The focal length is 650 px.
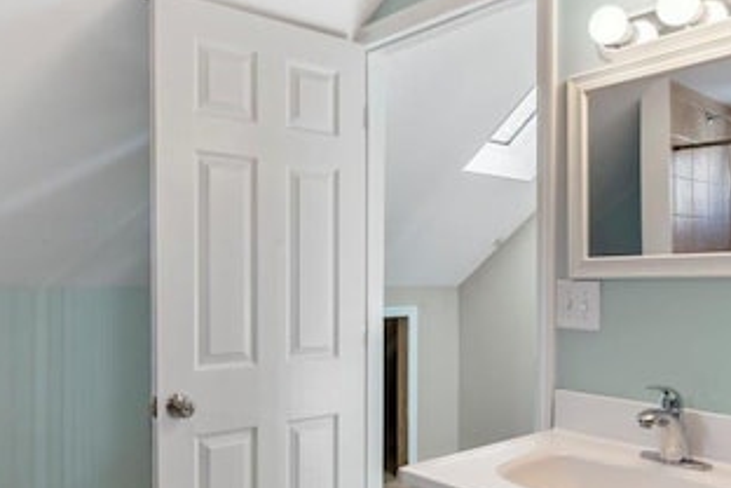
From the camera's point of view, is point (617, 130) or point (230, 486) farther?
point (230, 486)

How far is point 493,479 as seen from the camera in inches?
46.9

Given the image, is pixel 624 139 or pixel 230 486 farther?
pixel 230 486

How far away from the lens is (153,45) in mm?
1728

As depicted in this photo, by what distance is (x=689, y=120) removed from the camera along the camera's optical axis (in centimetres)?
140

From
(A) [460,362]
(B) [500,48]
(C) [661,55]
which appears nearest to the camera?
(C) [661,55]

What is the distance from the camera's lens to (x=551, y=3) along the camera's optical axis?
1667 millimetres

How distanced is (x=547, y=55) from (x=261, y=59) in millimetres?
809

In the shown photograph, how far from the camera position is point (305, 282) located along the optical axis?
2.00 meters

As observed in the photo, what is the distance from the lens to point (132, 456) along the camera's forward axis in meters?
2.81

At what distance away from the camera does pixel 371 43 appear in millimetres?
2207

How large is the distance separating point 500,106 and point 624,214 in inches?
58.7

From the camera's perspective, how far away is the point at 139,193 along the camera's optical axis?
96.9 inches

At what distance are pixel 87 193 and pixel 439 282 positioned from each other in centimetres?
205

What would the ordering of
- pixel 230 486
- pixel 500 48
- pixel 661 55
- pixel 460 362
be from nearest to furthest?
pixel 661 55 < pixel 230 486 < pixel 500 48 < pixel 460 362

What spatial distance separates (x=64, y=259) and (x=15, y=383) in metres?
0.54

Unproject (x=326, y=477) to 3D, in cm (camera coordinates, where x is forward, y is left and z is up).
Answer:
(202, 12, -75)

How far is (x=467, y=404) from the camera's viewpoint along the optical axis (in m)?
3.82

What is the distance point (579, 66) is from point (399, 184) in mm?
1415

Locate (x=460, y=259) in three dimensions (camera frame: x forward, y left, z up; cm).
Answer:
(365, -54, -10)

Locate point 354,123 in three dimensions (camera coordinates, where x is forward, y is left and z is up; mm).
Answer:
(2151, 34, 388)

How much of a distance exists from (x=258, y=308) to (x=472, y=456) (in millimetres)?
815

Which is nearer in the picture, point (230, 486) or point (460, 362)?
point (230, 486)
